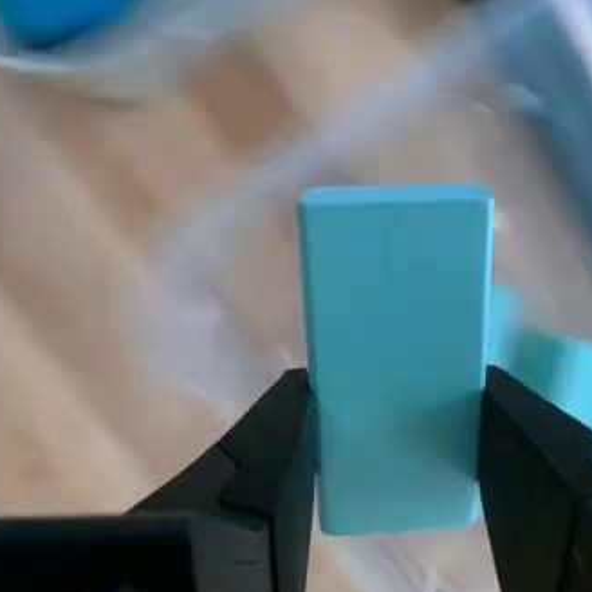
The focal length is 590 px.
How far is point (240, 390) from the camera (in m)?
0.212
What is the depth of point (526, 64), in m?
0.200
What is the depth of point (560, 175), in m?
0.215
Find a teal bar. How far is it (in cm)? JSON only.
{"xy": [394, 358], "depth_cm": 9.1}
